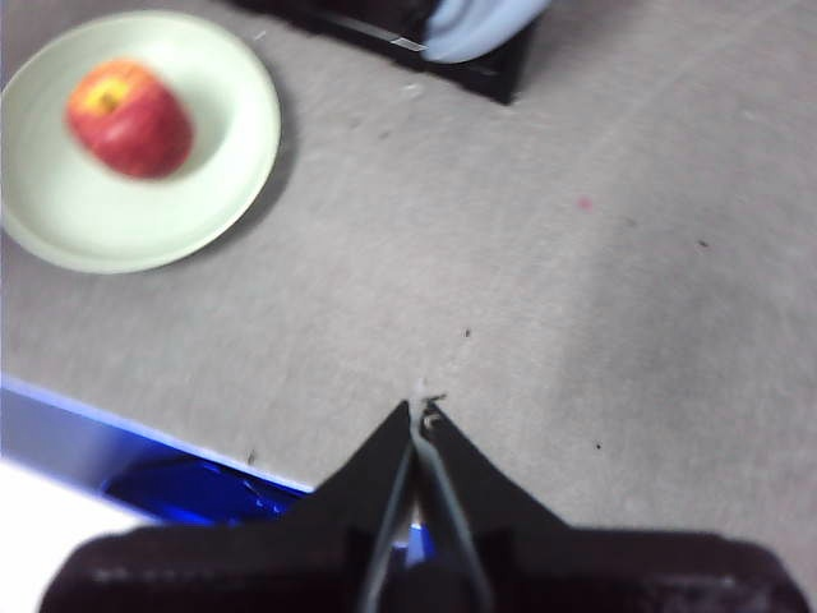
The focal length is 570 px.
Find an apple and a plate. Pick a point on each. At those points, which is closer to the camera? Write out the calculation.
Apple: pixel (125, 118), depth ≈ 35.6 cm
Plate: pixel (81, 216), depth ≈ 40.4 cm
Comparison: 35.6 < 40.4
Closer: apple
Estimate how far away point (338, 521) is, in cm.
7.9
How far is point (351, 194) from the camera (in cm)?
42.2
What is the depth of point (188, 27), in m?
0.43
